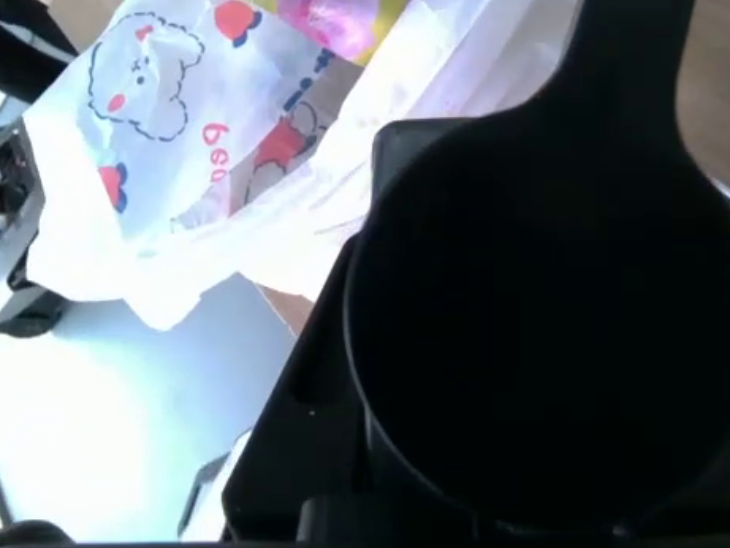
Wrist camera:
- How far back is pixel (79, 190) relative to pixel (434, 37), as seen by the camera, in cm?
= 4.9
